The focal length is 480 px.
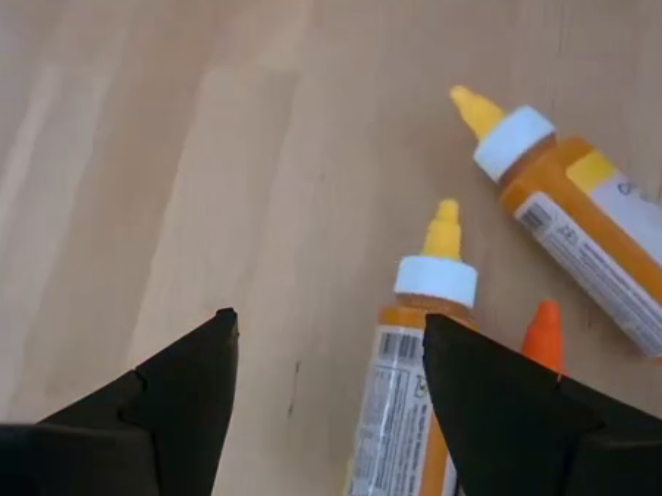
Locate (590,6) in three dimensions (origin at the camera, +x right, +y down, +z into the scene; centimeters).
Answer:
(11.1, -10.4, 21.5)

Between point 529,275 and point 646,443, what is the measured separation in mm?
144

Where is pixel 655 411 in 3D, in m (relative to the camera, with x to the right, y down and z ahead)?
(0.111, 0.056, 0.174)

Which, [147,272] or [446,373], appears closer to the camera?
[446,373]

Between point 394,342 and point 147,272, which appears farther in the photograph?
point 147,272

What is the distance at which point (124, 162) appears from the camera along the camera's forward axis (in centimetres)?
21.9

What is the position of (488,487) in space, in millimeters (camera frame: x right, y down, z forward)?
(26, 40, 81)

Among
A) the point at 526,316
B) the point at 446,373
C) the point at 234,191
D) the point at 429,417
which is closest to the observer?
the point at 446,373

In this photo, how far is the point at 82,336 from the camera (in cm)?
19.9

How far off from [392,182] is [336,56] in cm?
6.8

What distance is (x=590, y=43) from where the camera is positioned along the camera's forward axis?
211 mm

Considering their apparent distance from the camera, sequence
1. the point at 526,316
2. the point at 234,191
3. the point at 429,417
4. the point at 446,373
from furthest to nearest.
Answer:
the point at 234,191
the point at 526,316
the point at 429,417
the point at 446,373

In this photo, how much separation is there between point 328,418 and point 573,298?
0.336 feet

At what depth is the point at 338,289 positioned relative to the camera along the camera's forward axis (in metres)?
0.194

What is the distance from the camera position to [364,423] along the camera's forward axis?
0.513 feet

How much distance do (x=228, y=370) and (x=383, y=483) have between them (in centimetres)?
8.0

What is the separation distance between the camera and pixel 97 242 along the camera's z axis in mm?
210

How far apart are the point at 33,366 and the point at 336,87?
0.608ft

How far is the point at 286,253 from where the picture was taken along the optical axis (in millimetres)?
200

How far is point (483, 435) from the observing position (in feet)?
0.268

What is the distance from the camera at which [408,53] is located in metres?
0.218

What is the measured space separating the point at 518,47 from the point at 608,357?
0.132 metres

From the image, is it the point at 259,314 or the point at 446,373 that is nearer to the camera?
the point at 446,373
